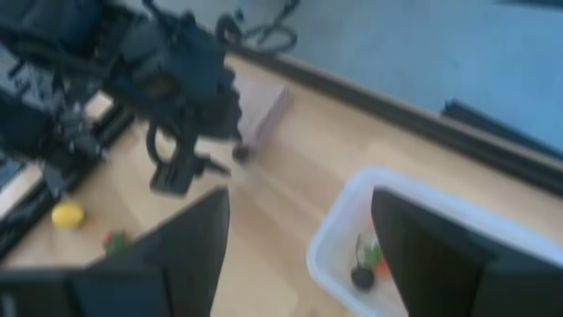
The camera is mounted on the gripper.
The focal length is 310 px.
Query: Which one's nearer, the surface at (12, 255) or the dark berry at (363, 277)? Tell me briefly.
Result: The dark berry at (363, 277) sits closer.
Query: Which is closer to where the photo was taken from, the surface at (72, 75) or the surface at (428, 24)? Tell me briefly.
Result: That would be the surface at (72, 75).
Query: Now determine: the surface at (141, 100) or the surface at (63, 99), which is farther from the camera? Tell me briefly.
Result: The surface at (63, 99) lies farther out.
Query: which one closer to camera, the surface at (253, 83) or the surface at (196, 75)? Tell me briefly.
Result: Closer: the surface at (196, 75)
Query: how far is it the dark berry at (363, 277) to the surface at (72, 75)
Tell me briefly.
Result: They're about 34.8 cm apart.
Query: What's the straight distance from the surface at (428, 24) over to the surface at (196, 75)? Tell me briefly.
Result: Roughly 157.1 cm in a straight line.
